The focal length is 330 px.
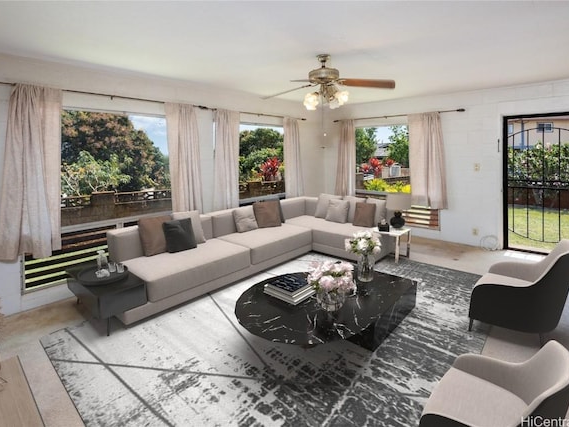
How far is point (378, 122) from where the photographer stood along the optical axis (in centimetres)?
659

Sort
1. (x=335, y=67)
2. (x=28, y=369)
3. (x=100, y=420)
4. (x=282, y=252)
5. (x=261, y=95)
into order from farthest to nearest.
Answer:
1. (x=261, y=95)
2. (x=282, y=252)
3. (x=335, y=67)
4. (x=28, y=369)
5. (x=100, y=420)

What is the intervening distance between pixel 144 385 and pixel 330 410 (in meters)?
1.31

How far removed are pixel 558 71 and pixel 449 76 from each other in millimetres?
1280

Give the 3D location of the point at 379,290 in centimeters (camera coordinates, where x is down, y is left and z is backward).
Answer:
(72, -89, -310)

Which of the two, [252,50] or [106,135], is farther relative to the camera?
[106,135]

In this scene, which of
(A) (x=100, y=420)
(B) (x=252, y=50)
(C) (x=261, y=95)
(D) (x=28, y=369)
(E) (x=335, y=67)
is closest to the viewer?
(A) (x=100, y=420)

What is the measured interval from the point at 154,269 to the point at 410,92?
482 cm

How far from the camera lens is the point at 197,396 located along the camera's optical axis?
87.8 inches

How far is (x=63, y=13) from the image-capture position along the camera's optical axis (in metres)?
2.36

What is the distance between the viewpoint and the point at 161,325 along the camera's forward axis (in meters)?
3.17

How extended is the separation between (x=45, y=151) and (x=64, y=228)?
0.90 m

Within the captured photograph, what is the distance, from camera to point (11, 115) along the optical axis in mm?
3299

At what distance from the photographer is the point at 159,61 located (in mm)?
3600

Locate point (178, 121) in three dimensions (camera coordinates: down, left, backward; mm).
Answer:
(-1299, 1497, -4673)

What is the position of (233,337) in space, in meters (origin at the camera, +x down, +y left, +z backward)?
(1.10, 0.45, -2.94)

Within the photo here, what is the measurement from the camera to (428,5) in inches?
91.8

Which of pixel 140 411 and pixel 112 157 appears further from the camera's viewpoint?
pixel 112 157

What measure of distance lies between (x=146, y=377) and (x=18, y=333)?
5.35 ft

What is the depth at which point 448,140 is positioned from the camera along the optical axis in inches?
226

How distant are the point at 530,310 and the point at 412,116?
4204 millimetres

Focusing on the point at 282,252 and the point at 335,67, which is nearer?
the point at 335,67

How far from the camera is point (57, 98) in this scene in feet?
11.7
